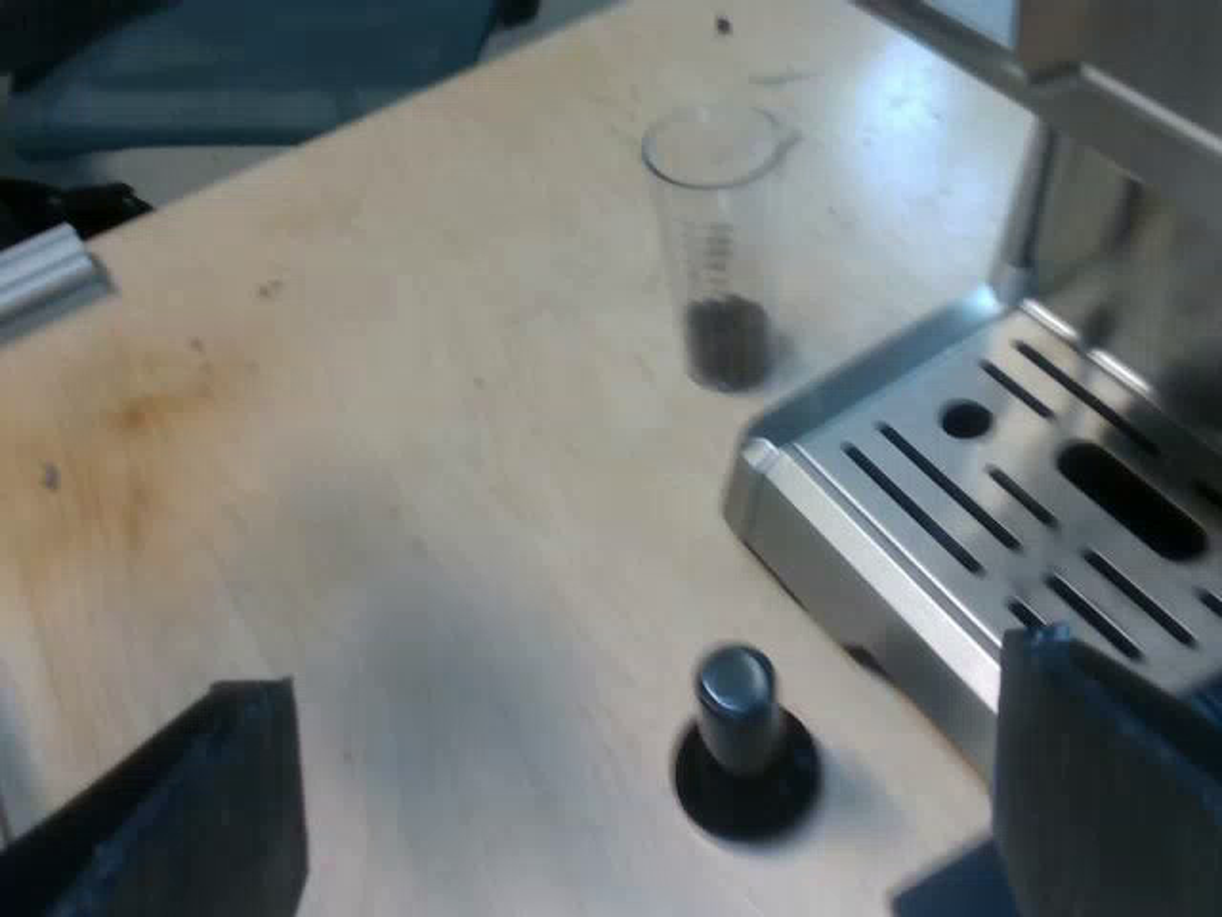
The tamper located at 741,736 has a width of 45 millimetres.
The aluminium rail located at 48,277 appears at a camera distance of 593 millimetres.
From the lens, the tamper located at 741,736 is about 351 millimetres away.
